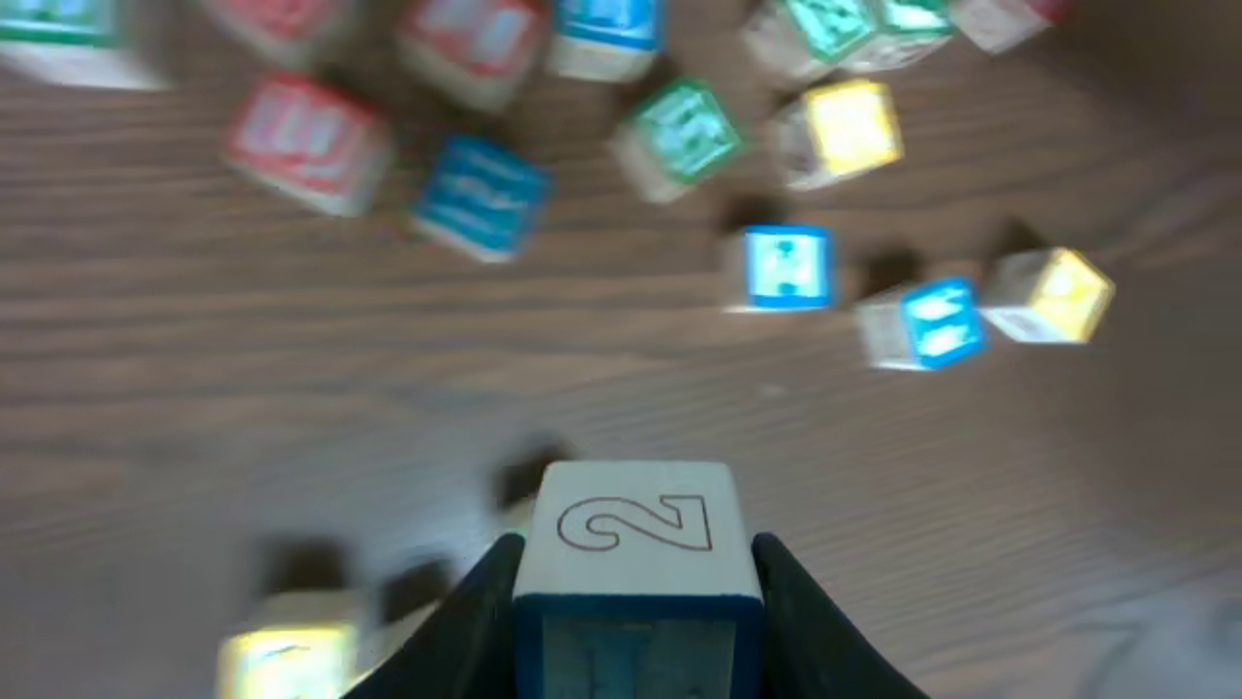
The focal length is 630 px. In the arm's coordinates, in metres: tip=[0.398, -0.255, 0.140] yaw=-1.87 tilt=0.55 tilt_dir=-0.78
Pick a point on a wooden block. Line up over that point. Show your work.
Wooden block: at (631, 523)
Going straight down, the gripper lands at: (618, 573)
Offset right in the picture ≈ -0.001 m
Offset up in the picture ≈ 0.010 m
Picture right, in the arm's axes = (cos(yaw), sin(yaw)) = (cos(-1.87), sin(-1.87)) = (-0.295, -0.956)
Picture up, in the arm's axes = (-sin(yaw), cos(yaw)) = (0.956, -0.295)
Move = offset right × picture right + offset up × picture up = -0.001 × (-0.295, -0.956) + 0.010 × (0.956, -0.295) = (0.010, -0.002) m
Target = tip + move = (0.398, -0.255) + (0.010, -0.002) = (0.408, -0.257) m
Length of the move = √(0.010² + (-0.002)²) = 0.010 m
Lined up before the move (within 0.02 m)? 0.010 < 0.02, so yes
